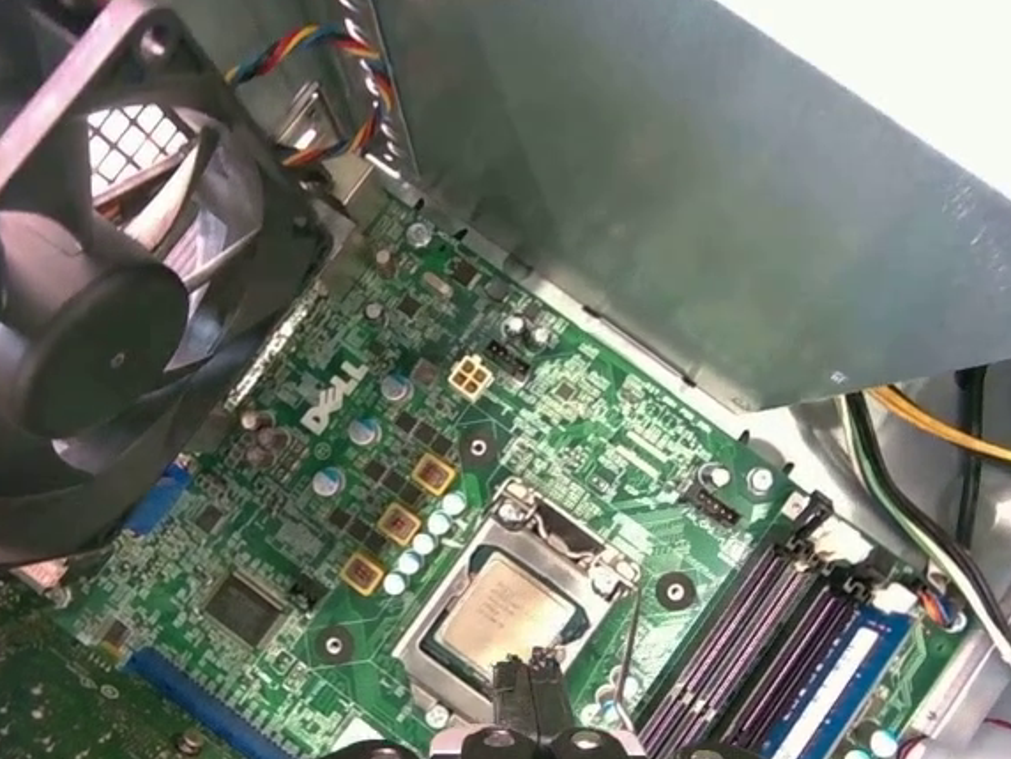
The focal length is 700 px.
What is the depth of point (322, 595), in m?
0.217
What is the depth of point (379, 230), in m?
0.226
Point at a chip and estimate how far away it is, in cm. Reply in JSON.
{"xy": [239, 607], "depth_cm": 21.5}
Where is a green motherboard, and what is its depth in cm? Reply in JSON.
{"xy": [432, 406], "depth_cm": 22.2}
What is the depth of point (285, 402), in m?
0.223
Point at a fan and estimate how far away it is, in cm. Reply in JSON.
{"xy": [87, 338], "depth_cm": 11.5}
